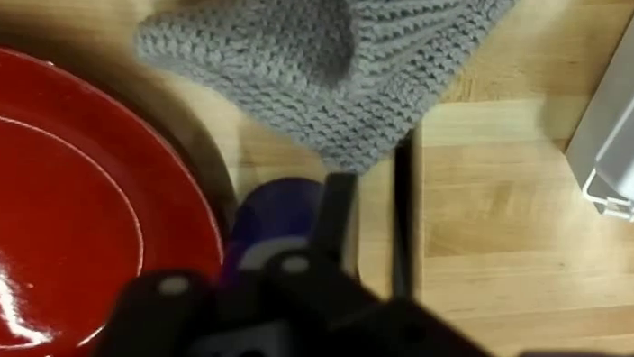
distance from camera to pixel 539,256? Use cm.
40.7 centimetres
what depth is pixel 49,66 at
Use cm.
31.9 centimetres
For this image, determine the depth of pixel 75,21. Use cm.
33.3 centimetres
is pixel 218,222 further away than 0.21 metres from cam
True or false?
true
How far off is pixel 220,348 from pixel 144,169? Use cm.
25.4 centimetres
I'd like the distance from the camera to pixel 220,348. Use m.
0.114 metres
